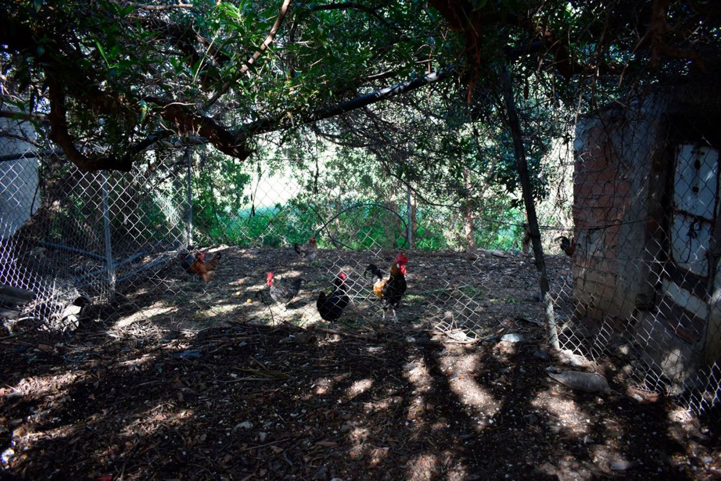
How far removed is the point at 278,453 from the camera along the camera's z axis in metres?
2.23

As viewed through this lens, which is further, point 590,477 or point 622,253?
point 622,253

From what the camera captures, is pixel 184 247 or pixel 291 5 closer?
pixel 291 5

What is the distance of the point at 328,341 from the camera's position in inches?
136

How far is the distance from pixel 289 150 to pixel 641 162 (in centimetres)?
350

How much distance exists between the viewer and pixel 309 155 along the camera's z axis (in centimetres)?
540

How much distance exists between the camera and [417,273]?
18.0 ft

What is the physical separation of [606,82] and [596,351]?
5.82 ft

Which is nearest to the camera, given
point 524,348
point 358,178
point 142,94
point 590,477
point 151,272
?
point 590,477

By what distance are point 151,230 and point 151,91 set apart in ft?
10.2

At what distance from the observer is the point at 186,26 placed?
366 centimetres

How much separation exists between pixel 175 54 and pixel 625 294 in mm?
3919

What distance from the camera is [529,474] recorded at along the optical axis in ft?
6.63

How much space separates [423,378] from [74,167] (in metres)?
3.76

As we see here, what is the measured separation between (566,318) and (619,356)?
83 centimetres

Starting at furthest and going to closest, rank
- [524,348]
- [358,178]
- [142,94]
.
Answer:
[358,178]
[524,348]
[142,94]

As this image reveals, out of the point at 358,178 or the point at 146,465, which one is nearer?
the point at 146,465

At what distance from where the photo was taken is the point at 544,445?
2203 millimetres

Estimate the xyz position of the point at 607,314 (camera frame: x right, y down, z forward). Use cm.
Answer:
(186, 56, 338)

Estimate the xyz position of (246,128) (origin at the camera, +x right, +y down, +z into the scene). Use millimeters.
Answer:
(-714, -700, 2816)

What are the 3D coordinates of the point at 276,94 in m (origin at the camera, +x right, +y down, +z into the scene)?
(-0.50, -0.87, 2.66)

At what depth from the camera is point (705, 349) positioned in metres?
2.37

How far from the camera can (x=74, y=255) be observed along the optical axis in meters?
4.94
